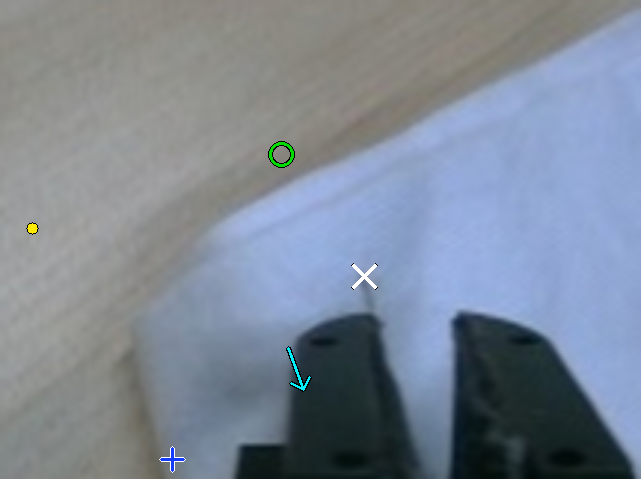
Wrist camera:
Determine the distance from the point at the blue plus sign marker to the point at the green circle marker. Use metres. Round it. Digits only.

0.05

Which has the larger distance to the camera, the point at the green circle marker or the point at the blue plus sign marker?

point at the green circle marker

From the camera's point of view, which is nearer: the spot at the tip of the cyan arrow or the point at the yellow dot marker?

spot at the tip of the cyan arrow

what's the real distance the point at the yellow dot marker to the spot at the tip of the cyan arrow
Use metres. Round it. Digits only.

0.05

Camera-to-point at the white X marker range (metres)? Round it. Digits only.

0.11

